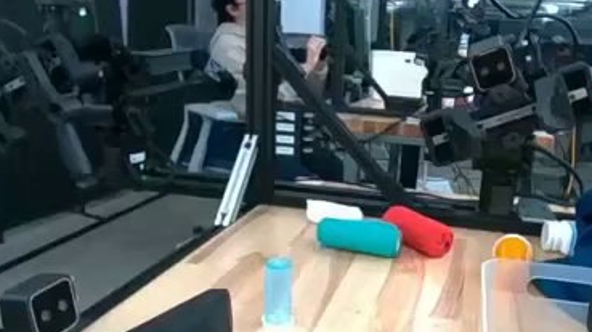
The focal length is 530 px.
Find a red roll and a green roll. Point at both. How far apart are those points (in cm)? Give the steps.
Red roll: at (429, 236), depth: about 65.0 cm
Green roll: at (368, 236), depth: about 63.8 cm
Gap across the image: about 7.5 cm
Depth gap = 65.0 - 63.8 = 1.2 cm
Straight-line distance = sqrt(gap across the image^2 + depth gap^2) = sqrt(7.5^2 + 1.2^2) = 7.6 cm
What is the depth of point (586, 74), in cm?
55.4
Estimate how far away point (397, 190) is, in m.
0.786
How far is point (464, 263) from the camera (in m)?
0.642
